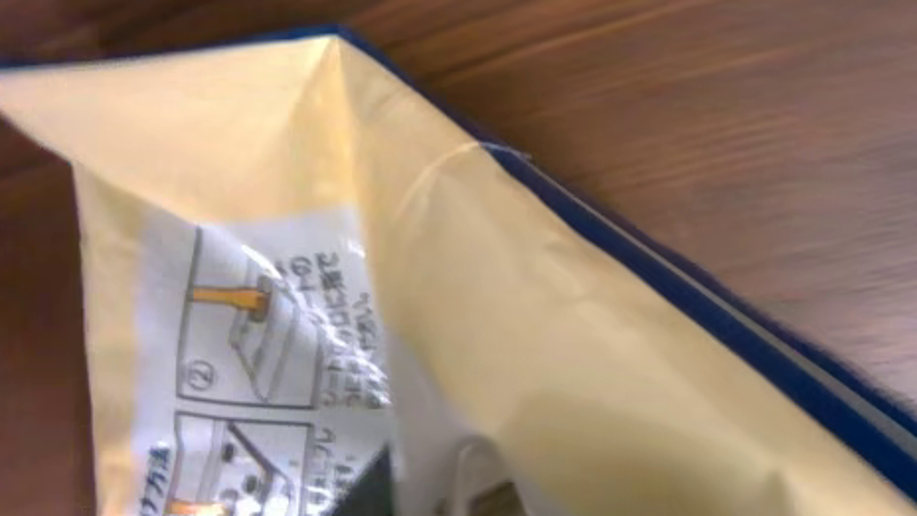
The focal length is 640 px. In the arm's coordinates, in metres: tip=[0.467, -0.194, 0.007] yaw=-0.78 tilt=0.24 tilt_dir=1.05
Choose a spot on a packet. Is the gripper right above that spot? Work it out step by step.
Packet: at (364, 293)
Where the gripper would land: (541, 395)
Offset right in the image ≈ -0.027 m
Offset up in the image ≈ 0.019 m
Image right, in the arm's axes = (cos(yaw), sin(yaw)) = (cos(-0.78), sin(-0.78)) = (0.711, -0.703)
Image up, in the arm's axes = (-sin(yaw), cos(yaw)) = (0.703, 0.711)
Move = offset right · image right + offset up · image up = -0.027 · (0.711, -0.703) + 0.019 · (0.703, 0.711) = (-0.006, 0.032) m
Target = tip + move = (0.467, -0.194) + (-0.006, 0.032) = (0.461, -0.162) m
Length of the move = √((-0.006)² + 0.032²) = 0.033 m
Lined up (within 0.02 m)? 0.033 ≥ 0.02, so no
